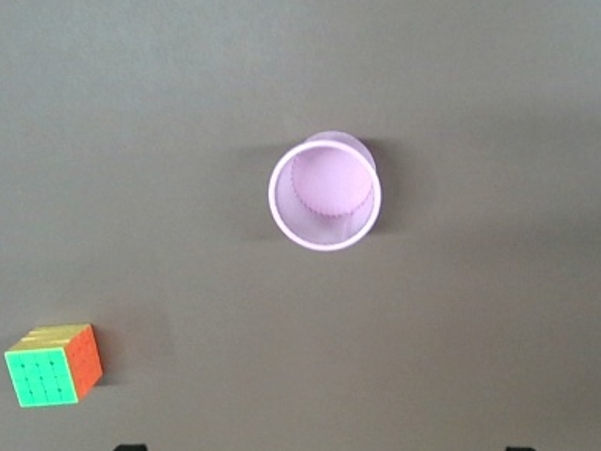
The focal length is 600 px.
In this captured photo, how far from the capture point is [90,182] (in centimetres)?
61.2

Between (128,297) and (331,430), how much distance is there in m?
0.257

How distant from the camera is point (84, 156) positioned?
606 mm

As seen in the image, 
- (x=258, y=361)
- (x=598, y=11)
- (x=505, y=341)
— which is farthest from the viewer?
(x=258, y=361)

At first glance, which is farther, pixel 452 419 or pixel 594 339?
pixel 452 419

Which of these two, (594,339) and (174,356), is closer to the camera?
(594,339)

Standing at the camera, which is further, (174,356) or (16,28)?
(174,356)

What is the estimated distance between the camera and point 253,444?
0.661 meters

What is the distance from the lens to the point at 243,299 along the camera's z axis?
62.2 centimetres

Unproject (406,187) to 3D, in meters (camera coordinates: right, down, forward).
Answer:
(0.102, -0.036, 0.574)

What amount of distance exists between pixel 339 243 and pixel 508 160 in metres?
0.189

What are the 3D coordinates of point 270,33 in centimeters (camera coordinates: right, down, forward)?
(-2.5, -17.2, 55.7)

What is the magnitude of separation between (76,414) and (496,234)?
0.491 metres

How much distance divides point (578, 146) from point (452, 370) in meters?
0.257

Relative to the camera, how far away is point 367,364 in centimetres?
62.2

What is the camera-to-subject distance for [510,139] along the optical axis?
0.551 meters

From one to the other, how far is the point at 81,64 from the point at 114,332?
0.876 ft

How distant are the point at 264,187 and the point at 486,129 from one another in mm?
218

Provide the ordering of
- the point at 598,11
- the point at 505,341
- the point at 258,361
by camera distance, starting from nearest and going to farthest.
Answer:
the point at 598,11
the point at 505,341
the point at 258,361

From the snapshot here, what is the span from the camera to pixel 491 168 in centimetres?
56.0

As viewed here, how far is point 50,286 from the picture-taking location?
0.644 m

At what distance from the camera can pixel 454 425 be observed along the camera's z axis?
0.627 metres

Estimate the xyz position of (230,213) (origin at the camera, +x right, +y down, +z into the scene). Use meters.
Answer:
(-0.067, -0.011, 0.602)
